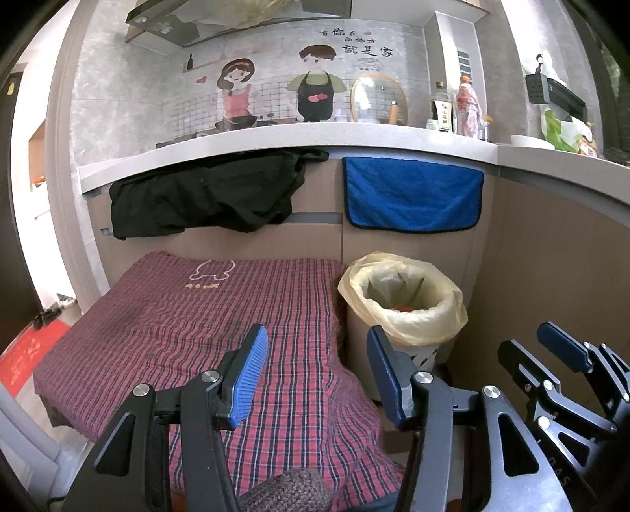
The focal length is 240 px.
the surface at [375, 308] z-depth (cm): 42
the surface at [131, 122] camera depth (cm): 73
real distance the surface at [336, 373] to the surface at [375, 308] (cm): 14
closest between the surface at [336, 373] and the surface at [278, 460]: surface at [278, 460]
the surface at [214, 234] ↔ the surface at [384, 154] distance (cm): 48
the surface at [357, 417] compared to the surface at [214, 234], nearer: surface at [357, 417]
